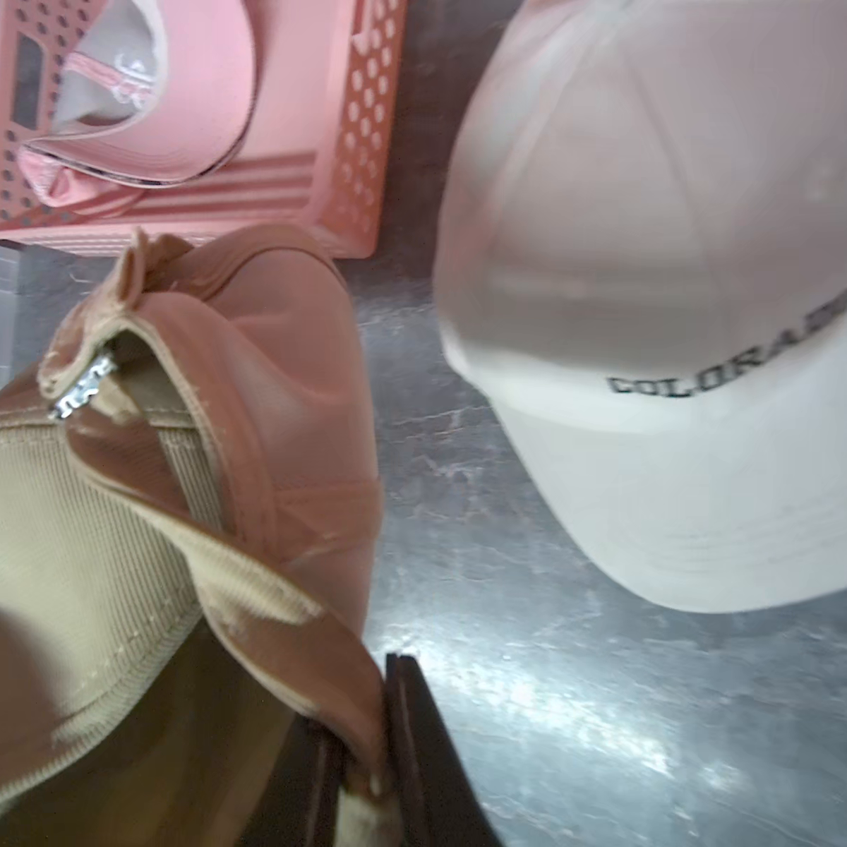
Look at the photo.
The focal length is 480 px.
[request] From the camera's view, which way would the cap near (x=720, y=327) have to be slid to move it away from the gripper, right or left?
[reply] right
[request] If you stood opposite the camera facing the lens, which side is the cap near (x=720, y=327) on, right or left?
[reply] left
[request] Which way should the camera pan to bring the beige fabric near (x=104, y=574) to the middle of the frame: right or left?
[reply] left
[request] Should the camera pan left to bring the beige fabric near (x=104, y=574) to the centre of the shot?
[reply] yes
